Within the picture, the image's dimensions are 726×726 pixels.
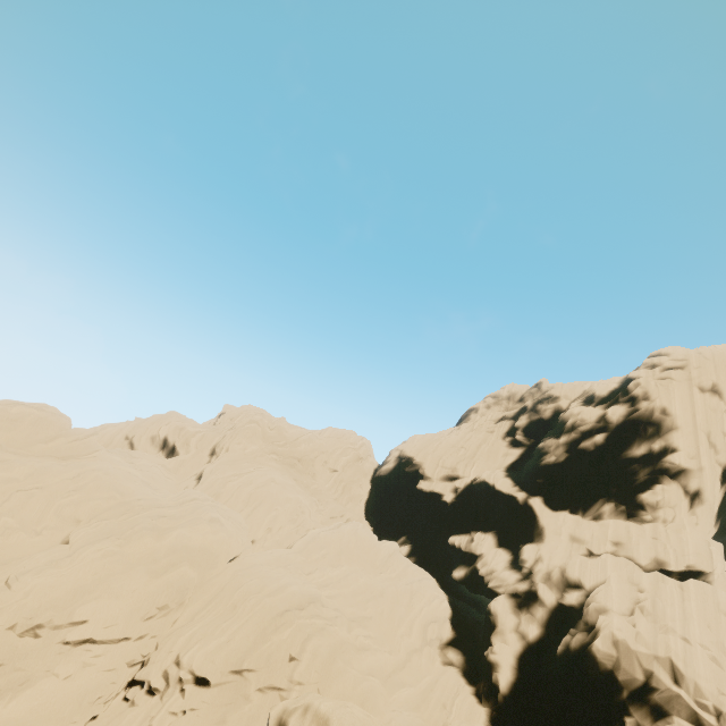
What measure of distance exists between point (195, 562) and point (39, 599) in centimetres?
749

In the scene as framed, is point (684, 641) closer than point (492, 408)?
Yes

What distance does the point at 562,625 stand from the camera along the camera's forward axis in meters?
24.0

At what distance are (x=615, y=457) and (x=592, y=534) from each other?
22.1 ft

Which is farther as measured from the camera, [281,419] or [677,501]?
[281,419]

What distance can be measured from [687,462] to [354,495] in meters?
33.3

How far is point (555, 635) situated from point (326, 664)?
1501cm

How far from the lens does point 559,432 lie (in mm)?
34812

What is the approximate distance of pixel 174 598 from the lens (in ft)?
68.7

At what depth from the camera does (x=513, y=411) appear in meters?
48.1

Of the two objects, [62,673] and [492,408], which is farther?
[492,408]

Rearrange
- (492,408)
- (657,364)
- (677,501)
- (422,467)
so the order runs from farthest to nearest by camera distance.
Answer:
(492,408)
(422,467)
(657,364)
(677,501)

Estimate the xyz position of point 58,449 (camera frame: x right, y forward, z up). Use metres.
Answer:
(-22.94, 27.34, -6.54)

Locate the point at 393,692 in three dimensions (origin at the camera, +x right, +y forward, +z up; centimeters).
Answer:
(196, 2370, -2152)

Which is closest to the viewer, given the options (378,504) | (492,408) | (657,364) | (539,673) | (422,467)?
(539,673)

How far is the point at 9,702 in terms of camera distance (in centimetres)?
1648

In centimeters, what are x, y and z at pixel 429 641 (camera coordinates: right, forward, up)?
(512, 2798, -2147)

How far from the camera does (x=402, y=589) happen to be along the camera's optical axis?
30.1 m

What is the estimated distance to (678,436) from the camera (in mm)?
27984

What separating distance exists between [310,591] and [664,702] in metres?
20.3

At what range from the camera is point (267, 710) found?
760 inches

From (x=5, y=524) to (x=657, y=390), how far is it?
1831 inches

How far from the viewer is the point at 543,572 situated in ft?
85.5
